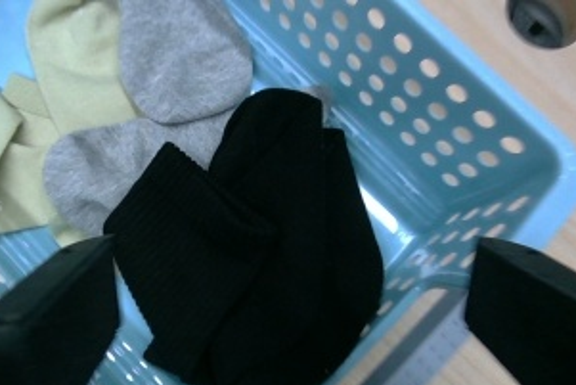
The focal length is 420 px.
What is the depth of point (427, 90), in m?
0.18
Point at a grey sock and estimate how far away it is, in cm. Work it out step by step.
Position in the image: (184, 50)
Opposite edges: (121, 62), (251, 62)
Apparent size = 251 - 121 = 130 px
Physical size ≈ 6.9 cm
Depth = focal length * physical size / apparent size = 420 * 6.9 / 130 = 22.3 cm
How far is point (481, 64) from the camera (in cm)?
15.4
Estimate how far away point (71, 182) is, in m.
0.19
